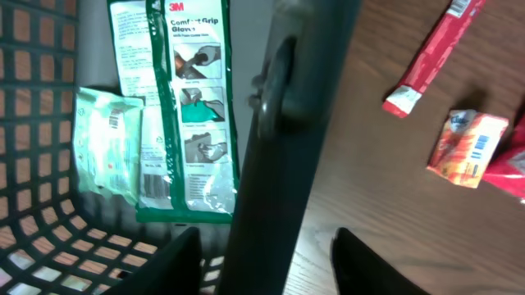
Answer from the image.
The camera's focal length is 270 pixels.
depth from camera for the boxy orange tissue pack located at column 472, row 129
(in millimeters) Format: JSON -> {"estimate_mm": 260}
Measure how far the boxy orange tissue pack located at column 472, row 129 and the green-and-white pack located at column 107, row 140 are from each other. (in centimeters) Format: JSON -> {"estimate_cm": 39.7}
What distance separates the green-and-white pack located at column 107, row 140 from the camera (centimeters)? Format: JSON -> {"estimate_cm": 31.5}
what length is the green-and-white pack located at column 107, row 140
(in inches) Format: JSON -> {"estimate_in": 5.1}
